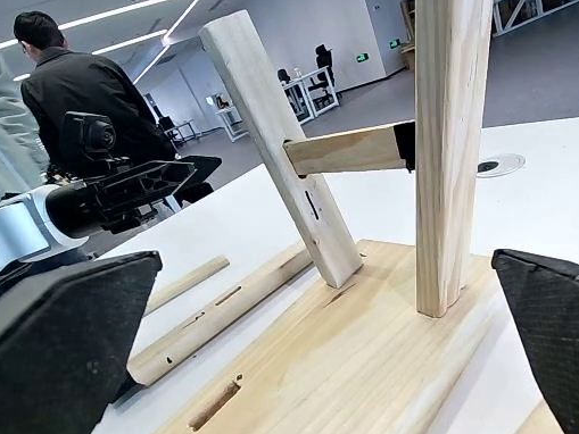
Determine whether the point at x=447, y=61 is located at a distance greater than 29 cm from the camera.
no
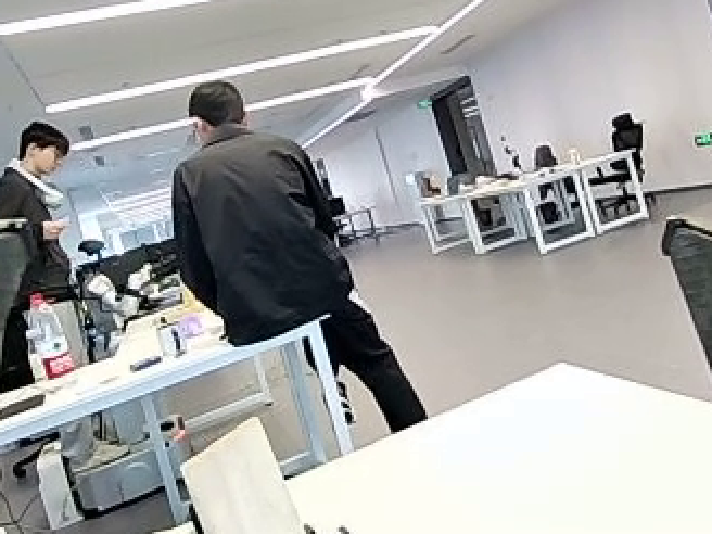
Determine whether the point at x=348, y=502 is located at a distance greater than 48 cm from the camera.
yes
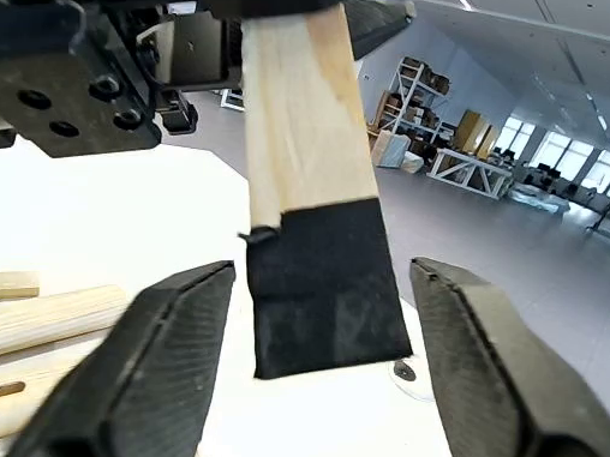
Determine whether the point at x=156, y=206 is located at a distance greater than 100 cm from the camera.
no
